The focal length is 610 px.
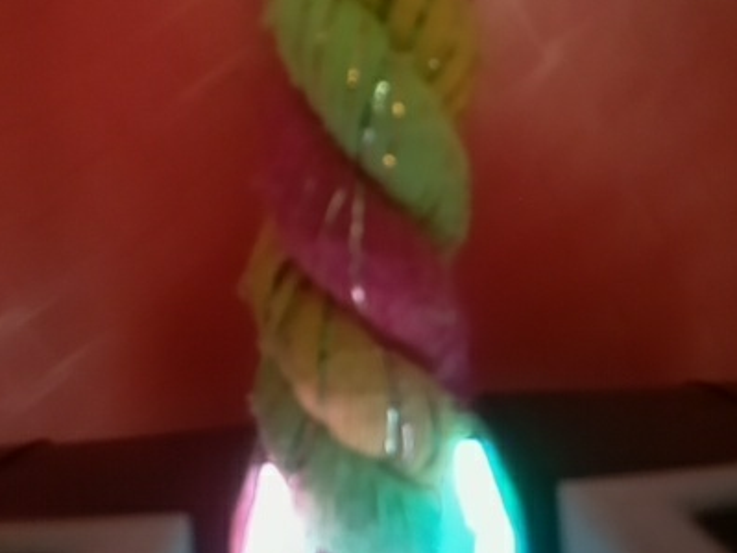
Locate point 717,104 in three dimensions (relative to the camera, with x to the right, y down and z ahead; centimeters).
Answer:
(4.6, -2.2, 7.7)

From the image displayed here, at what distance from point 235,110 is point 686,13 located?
59mm

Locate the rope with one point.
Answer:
(364, 150)

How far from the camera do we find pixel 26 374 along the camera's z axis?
3.39 inches

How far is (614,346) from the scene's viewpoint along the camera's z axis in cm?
8.6

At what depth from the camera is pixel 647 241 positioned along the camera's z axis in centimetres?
8.2

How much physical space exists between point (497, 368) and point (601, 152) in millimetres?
33

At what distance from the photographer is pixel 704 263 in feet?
0.272

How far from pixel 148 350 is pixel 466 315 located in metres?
0.044

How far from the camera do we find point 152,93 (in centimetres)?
7.7

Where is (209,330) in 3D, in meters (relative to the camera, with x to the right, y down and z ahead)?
(-0.022, 0.007, 0.084)

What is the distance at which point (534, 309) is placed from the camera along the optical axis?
84 millimetres

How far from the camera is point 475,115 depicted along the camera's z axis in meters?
0.077

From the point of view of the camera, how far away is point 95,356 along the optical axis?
0.085 metres

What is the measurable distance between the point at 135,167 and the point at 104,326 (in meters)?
0.023
